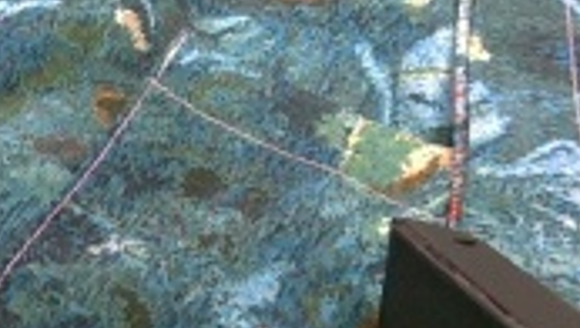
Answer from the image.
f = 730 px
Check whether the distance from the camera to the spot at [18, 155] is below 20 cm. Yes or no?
yes
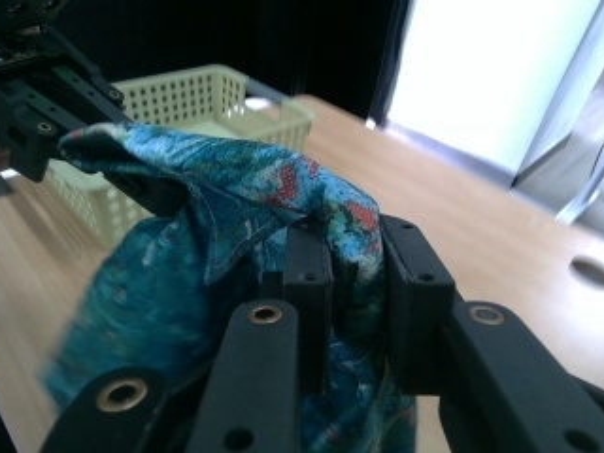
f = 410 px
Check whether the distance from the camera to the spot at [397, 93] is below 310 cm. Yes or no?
yes
